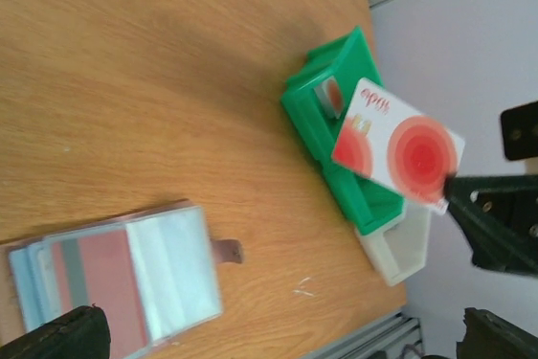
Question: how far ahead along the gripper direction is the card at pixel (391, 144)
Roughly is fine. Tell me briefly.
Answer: The approach-axis offset between the TCP and the card at pixel (391, 144) is 14 cm.

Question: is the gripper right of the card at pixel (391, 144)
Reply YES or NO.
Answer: NO.

